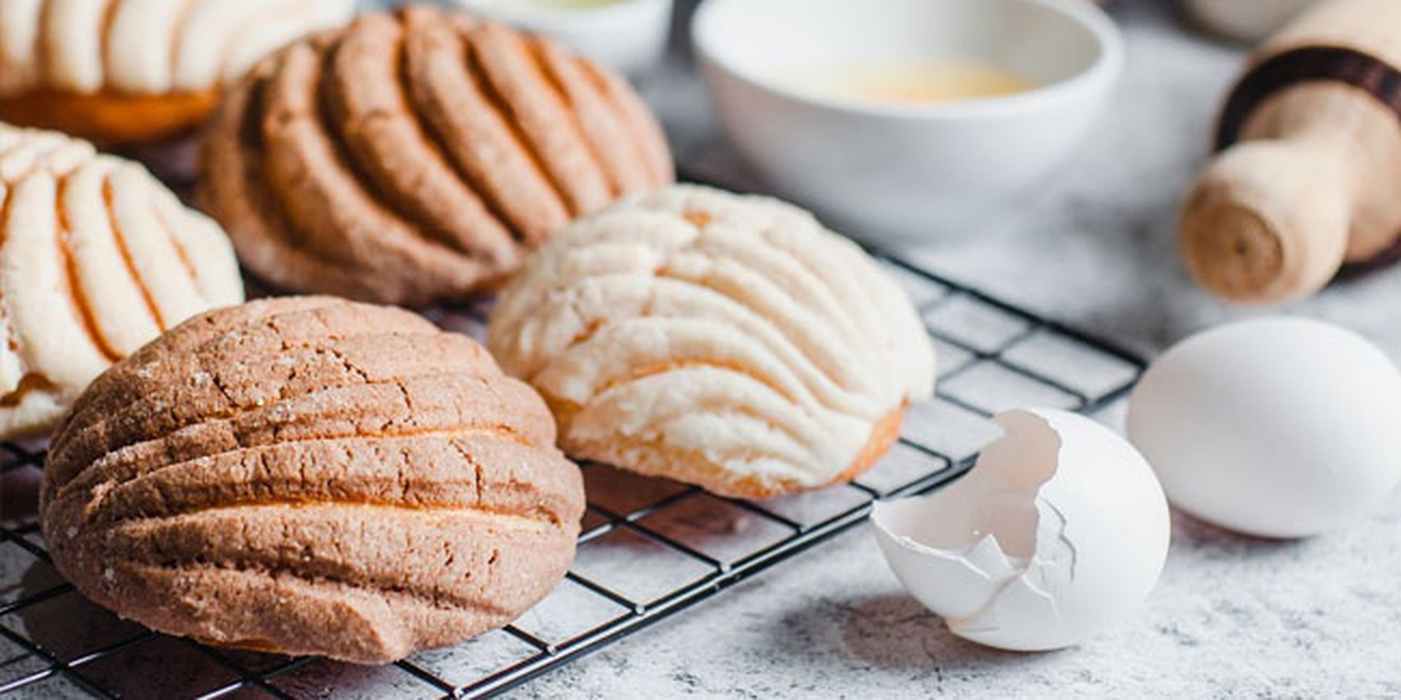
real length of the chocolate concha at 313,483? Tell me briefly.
Maybe 97 millimeters.
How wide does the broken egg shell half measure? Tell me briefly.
Close to 44 millimeters.
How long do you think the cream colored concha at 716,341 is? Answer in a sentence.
That's around 92 millimeters.
